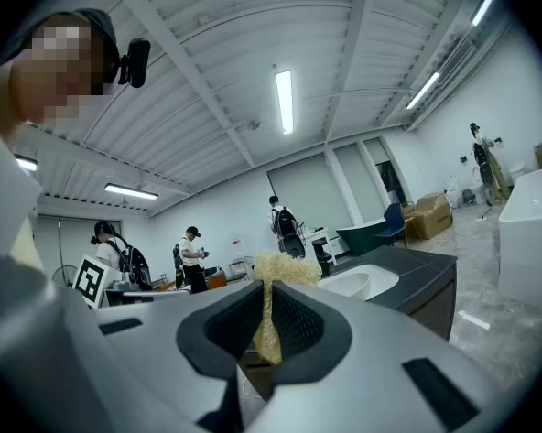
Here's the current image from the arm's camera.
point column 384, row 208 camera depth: 2.94 meters
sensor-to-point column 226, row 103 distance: 1.56 meters
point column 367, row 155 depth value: 2.98 meters
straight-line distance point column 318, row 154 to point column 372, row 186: 1.63 meters
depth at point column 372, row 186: 3.04 meters
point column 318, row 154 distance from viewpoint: 3.29 meters
